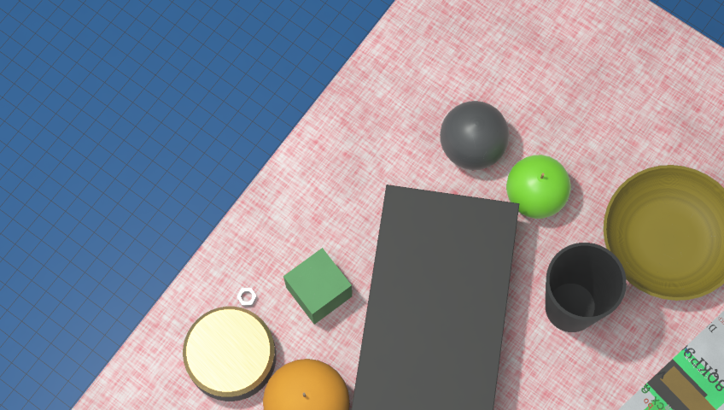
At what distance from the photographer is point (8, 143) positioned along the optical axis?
7.250ft

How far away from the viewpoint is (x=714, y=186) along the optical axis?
1.37m

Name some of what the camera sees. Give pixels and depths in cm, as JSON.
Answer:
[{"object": "bowl", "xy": [668, 231], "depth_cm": 138.0}, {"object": "block", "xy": [318, 285], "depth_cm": 132.5}]

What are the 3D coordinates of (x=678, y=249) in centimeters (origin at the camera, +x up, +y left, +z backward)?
(-4.3, -30.4, -137.5)

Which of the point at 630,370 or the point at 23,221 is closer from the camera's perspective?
the point at 630,370

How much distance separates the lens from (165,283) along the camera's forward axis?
2.14 metres

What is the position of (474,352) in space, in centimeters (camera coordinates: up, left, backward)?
(-13.3, -10.2, -129.5)

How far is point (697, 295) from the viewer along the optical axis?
1335mm

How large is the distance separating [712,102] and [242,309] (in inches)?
20.05

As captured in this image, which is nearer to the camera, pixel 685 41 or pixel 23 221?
pixel 685 41

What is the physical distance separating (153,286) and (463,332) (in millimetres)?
934

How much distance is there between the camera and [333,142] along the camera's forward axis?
1414mm

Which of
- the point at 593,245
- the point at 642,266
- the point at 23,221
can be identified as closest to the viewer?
the point at 593,245

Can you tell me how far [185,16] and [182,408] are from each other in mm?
1058

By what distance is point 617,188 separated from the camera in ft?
4.58

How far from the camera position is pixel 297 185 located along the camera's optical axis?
1.40 meters

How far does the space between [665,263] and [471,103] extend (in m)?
0.24

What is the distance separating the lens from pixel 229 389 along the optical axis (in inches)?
51.48
